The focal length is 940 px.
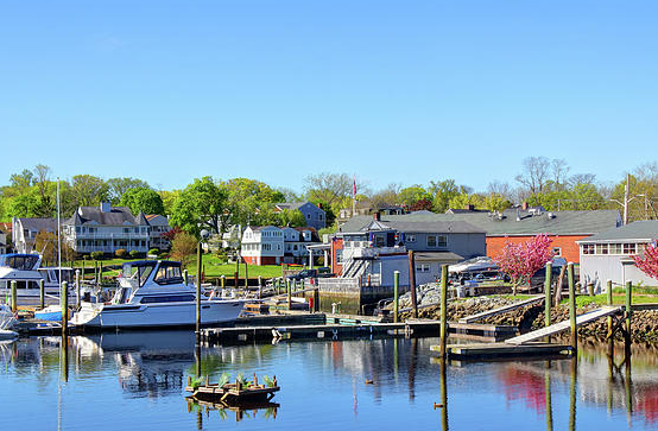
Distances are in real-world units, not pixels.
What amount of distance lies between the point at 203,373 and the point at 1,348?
16.0 meters

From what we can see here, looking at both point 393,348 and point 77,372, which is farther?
point 393,348

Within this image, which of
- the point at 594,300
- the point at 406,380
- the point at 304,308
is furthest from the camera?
the point at 304,308

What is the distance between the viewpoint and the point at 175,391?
37.2 metres

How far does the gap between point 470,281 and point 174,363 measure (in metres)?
30.8

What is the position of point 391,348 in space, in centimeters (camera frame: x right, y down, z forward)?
(340, 726, 5116)

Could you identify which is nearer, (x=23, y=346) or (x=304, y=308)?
(x=23, y=346)

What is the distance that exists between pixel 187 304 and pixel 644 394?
104 feet

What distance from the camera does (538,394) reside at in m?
35.8

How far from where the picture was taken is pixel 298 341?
54.9 m

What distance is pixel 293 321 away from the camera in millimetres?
61467

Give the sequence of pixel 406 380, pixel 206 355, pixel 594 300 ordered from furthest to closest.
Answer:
1. pixel 594 300
2. pixel 206 355
3. pixel 406 380

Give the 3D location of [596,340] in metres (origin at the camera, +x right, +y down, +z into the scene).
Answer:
(15.07, 7.03, 52.89)

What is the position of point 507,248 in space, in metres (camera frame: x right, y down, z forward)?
(14.24, 2.66, 75.09)

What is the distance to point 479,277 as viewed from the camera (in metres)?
77.1

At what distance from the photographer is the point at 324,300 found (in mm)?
73243

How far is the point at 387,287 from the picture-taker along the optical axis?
7106 cm

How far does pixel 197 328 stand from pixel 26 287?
20.8m

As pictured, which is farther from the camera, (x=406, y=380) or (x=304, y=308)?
(x=304, y=308)

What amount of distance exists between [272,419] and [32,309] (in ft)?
120

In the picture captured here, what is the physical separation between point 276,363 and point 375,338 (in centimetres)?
1121

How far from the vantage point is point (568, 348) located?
45949 millimetres

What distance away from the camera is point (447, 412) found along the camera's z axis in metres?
32.5
